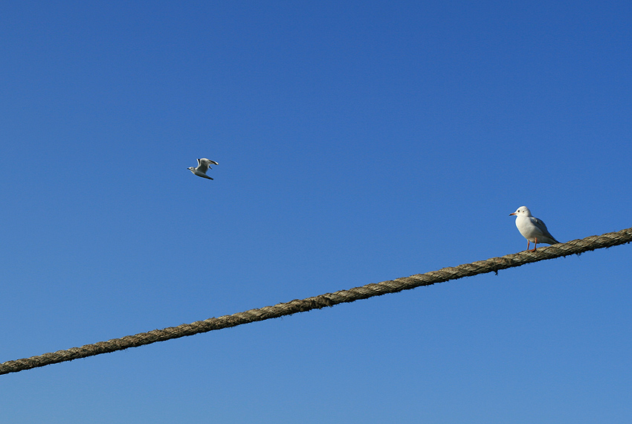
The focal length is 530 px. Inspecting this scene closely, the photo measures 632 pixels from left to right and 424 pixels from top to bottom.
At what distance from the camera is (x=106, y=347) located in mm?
4770

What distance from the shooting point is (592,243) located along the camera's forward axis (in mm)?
3605

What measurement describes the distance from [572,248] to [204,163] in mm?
7632

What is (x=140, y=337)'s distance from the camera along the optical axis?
4617 millimetres

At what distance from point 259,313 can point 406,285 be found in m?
1.19

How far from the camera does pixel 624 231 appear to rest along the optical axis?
3535mm

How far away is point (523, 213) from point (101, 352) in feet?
18.7

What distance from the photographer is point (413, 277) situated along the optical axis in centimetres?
379

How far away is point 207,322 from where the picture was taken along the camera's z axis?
4.38 m

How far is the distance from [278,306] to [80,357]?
215 cm

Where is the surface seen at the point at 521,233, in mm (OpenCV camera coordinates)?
(2803, 289, 7172)

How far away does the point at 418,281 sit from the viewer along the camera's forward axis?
3.77m

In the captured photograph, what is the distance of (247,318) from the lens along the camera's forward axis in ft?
13.8

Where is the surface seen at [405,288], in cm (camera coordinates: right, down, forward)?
(64, 55, 378)

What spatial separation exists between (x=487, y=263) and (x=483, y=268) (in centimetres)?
5

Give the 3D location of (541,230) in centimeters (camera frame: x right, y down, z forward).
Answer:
(301, 25, 702)

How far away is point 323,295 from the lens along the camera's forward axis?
13.2 ft
